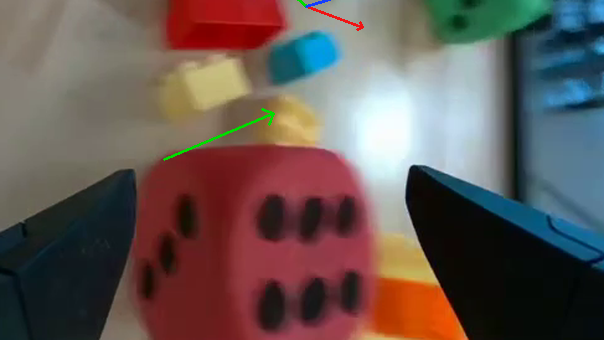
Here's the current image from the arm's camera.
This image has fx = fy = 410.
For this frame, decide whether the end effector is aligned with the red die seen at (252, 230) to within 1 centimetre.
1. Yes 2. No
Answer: 2. No
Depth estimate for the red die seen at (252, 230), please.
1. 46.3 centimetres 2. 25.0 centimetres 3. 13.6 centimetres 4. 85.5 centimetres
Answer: 3. 13.6 centimetres
